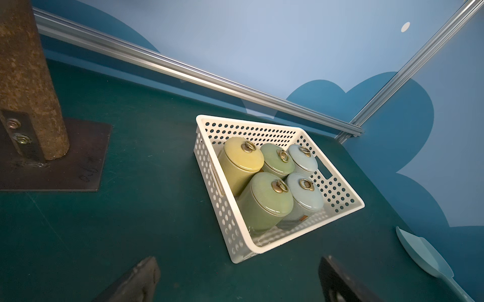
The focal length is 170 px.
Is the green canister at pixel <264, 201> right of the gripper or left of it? Right
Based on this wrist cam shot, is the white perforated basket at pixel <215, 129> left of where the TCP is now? Yes
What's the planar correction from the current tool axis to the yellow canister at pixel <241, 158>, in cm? Right by 0.4 cm; down by 3.3 cm
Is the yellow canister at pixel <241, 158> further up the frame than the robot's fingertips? Yes
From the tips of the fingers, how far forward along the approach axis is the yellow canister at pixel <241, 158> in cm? ~19.0 cm
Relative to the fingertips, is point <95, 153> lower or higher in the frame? Higher
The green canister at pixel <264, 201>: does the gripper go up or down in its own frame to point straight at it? Down
